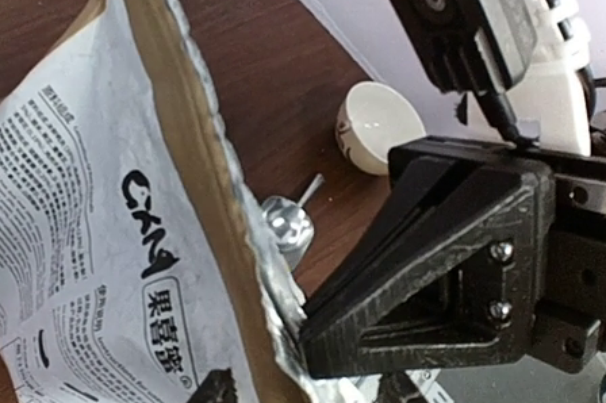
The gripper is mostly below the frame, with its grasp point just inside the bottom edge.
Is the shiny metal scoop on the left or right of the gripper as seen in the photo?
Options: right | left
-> left
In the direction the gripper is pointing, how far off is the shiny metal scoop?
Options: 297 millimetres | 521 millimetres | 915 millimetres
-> 297 millimetres
